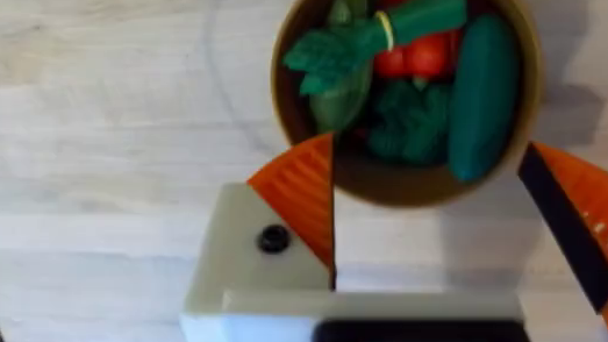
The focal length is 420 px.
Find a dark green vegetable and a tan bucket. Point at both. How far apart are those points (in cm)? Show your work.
Dark green vegetable: at (484, 92), depth ~ 21.4 cm
Tan bucket: at (403, 76), depth ~ 24.9 cm
Offset in the image plane ~ 3.7 cm
Depth offset = 24.9 - 21.4 = 3.5 cm
Straight-line distance = sqrt(offset in the image plane**2 + depth offset**2) = sqrt(3.7**2 + 3.5**2) = 5.1 cm
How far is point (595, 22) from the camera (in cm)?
27.0
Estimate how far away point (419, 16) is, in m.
0.213
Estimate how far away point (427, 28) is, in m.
0.217
